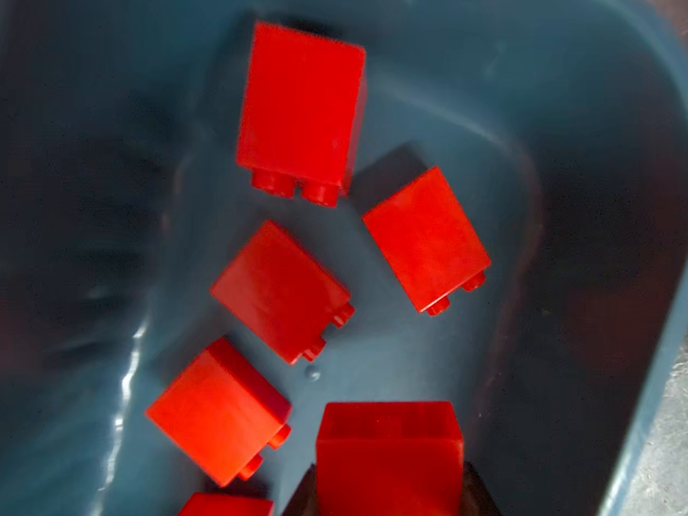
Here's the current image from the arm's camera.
| depth to the spot at pixel <217, 83> (centimetres) | 14 |
| viewer distance to the spot at pixel <200, 153> (centimetres) | 15 |
| point-to-point distance the spot at pixel <50, 340>–the spot at pixel <295, 162> (centimetres) | 9 |
| the spot at pixel <302, 22> depth from viewpoint (centimetres) | 13 |
| distant one of the spot at pixel <217, 150>, the spot at pixel <397, 0> | spot at pixel <217, 150> |
